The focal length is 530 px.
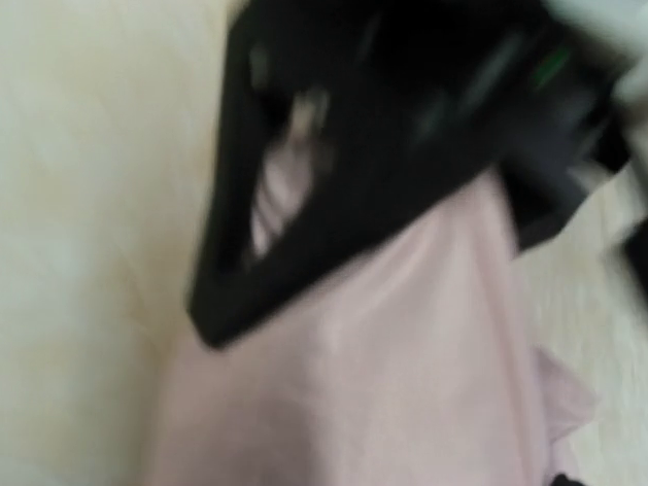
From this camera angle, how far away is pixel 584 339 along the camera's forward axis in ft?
0.93

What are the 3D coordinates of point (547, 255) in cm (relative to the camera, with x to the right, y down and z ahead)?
(12.1, 0.7, 27.3)

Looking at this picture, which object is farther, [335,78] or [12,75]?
[12,75]

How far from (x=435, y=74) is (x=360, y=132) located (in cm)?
1.7

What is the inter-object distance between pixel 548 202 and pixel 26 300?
0.440ft

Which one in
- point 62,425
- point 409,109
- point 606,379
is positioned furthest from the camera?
point 606,379

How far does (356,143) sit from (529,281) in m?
0.20

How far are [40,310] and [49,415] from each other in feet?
0.10

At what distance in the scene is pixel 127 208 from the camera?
15.2 centimetres

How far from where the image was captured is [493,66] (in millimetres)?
73

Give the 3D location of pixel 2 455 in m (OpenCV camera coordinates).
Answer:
(-0.085, 0.056, 0.120)

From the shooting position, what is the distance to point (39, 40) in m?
0.14

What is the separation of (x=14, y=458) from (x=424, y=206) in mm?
123

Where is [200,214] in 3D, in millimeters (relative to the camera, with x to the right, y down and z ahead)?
(-40, -9, 166)

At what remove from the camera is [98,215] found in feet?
0.48

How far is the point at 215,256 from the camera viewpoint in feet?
0.40

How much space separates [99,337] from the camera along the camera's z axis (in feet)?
0.46

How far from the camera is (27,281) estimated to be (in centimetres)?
13.2

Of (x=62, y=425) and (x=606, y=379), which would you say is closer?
(x=62, y=425)

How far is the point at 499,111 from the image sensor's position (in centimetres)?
8.0

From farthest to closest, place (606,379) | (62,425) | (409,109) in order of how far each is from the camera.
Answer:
(606,379)
(62,425)
(409,109)
